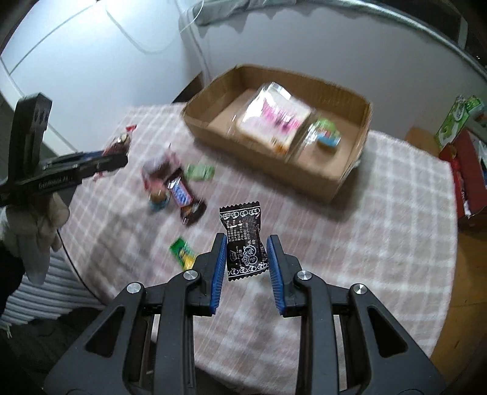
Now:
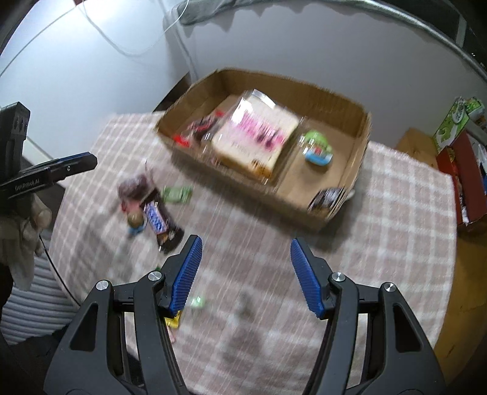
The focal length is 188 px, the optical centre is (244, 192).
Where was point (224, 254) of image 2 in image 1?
hidden
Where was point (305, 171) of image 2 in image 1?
[317, 151]
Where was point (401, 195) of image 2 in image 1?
[402, 176]
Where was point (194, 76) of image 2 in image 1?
[207, 75]
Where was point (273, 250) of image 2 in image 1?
[290, 220]
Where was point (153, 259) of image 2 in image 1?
[175, 231]
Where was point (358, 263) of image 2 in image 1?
[367, 233]
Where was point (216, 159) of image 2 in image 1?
[240, 137]
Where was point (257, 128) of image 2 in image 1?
[275, 114]
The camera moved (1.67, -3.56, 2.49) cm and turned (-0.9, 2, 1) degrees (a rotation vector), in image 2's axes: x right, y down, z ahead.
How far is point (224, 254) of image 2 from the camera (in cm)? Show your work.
Same point in image 1: hidden, so can't triangulate
Depth ≈ 20.6 cm
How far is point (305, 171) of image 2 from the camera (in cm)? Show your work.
Same point in image 1: (317, 151)
Lens distortion: too large to triangulate
Depth ≈ 22.5 cm
